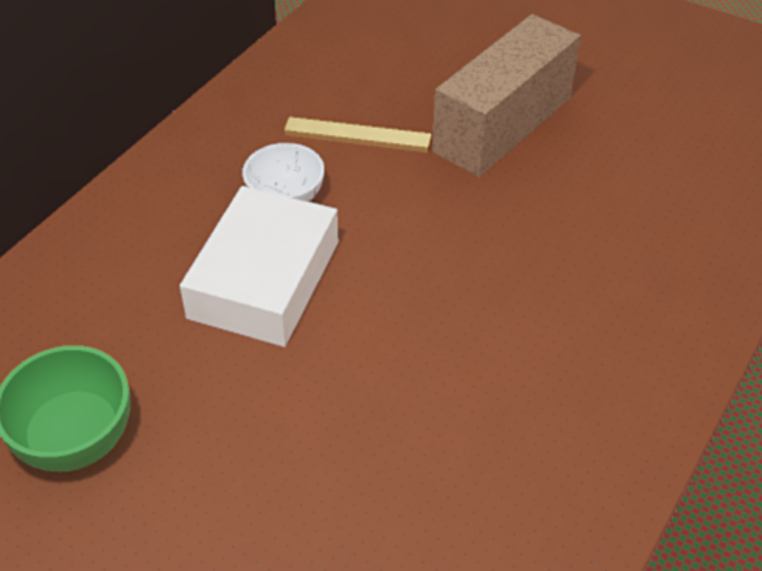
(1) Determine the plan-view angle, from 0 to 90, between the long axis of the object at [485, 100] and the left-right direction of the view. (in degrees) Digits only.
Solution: 50
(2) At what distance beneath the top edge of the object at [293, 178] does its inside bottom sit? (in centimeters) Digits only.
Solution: 3.2
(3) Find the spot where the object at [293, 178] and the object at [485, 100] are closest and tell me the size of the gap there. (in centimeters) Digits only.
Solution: 13.0
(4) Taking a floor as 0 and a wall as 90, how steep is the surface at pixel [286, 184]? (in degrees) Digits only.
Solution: 2
